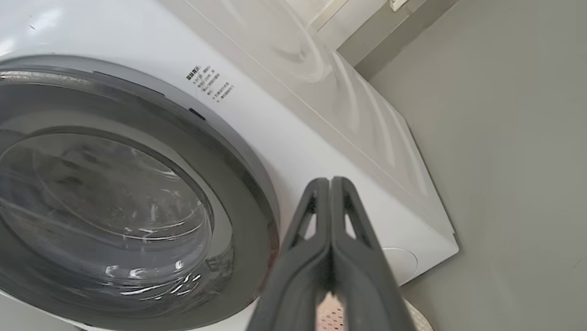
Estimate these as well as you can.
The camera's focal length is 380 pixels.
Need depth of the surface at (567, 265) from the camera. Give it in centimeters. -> 49.3 centimeters
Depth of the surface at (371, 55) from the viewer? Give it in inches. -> 49.1 inches
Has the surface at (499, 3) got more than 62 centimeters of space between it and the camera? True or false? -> true
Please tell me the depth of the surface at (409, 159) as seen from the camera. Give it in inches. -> 29.7 inches
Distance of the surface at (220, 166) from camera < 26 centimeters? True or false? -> false
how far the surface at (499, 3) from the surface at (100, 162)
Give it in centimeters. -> 100.6 centimeters
